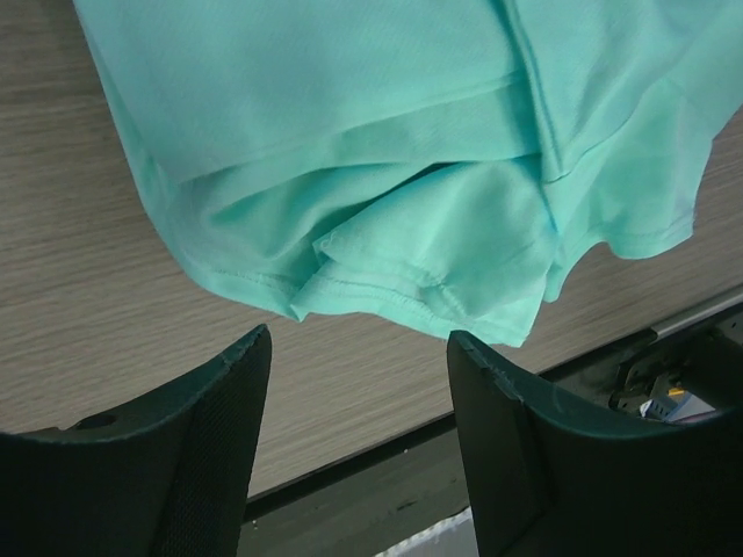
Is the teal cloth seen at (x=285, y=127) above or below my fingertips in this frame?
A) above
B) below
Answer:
A)
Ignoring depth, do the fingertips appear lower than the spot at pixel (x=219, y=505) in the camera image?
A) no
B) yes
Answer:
A)
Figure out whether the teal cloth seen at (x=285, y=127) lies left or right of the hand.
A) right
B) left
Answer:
B)
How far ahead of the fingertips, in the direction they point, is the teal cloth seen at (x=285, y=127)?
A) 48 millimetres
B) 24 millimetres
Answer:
A)
